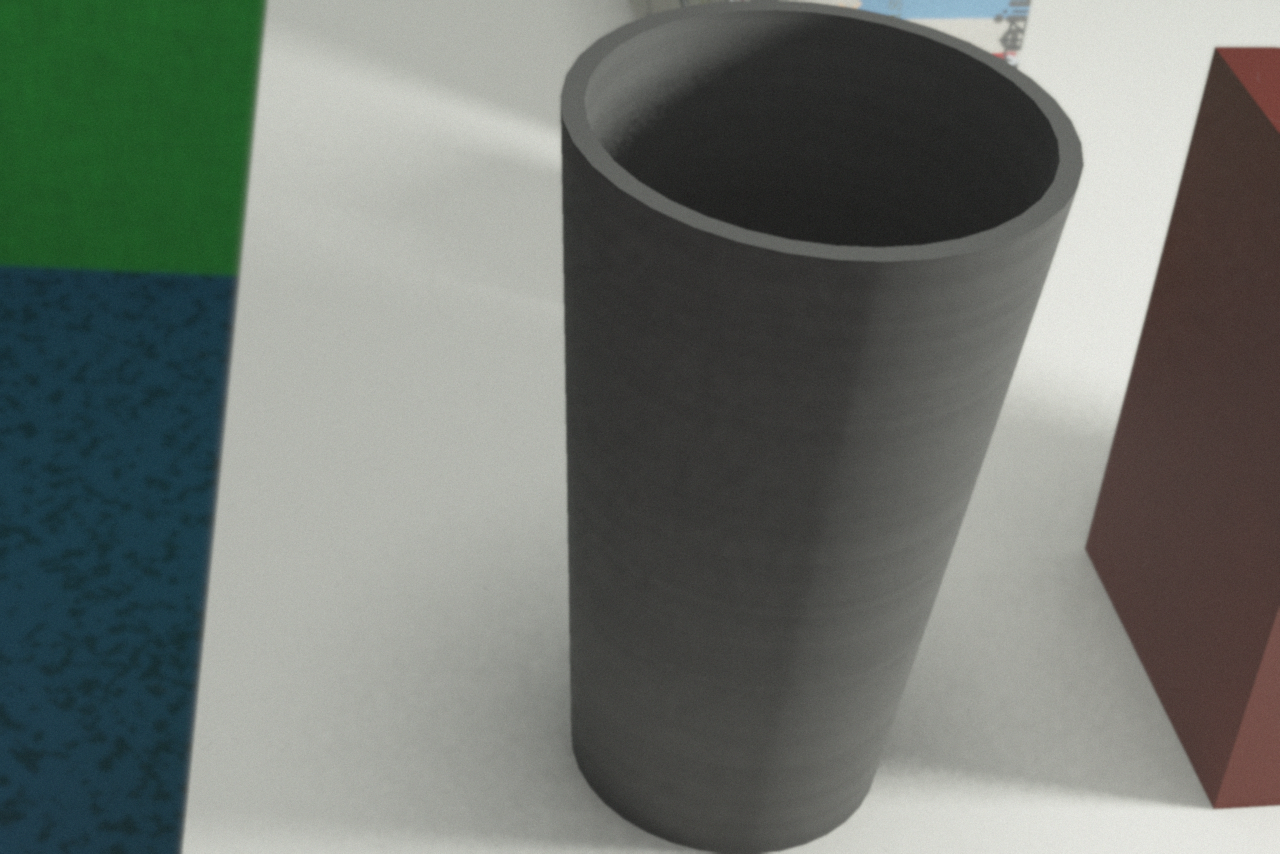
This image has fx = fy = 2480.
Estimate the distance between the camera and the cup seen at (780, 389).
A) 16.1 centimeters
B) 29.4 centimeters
B)
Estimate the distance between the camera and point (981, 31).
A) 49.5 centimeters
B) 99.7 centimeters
A)
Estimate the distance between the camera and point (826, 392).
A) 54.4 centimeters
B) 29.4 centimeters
B)
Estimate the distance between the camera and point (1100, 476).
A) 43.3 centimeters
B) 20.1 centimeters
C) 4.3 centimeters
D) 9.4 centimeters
A)
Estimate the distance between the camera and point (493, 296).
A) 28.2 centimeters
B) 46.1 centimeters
B)
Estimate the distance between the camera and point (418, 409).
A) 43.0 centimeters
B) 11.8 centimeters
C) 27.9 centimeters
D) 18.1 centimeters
A)
